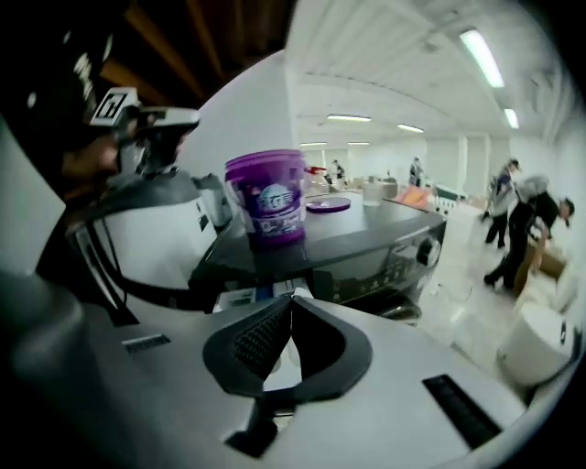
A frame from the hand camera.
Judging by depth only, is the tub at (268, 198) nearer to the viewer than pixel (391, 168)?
yes
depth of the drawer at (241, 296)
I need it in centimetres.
Approximately 20.8 cm.
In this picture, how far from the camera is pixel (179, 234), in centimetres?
Estimated at 34.8 cm.
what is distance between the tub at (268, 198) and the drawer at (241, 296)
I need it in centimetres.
Estimated: 16.9 cm.
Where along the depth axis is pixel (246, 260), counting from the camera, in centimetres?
About 23.7 cm.
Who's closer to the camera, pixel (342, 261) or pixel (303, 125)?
Pixel (342, 261), by the look of it.
